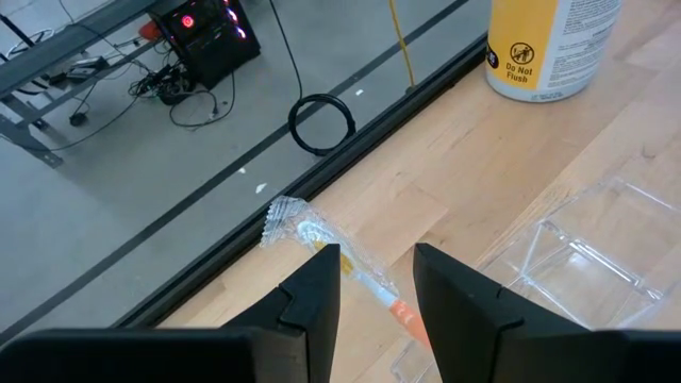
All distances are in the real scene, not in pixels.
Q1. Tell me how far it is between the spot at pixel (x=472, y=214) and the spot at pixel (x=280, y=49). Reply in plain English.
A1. As the crow flies, the spot at pixel (x=472, y=214) to the spot at pixel (x=280, y=49) is 225.0 centimeters.

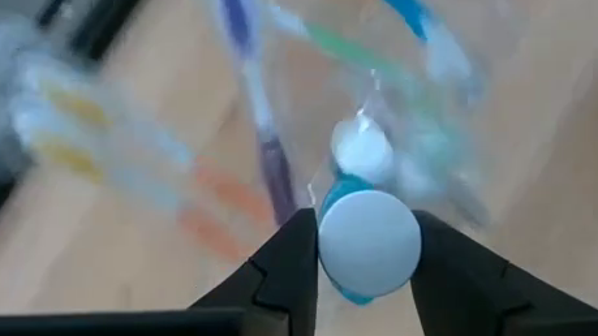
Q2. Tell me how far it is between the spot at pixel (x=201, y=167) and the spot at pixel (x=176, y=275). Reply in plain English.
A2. As the crow flies, the spot at pixel (x=201, y=167) to the spot at pixel (x=176, y=275) is 7.2 centimeters.

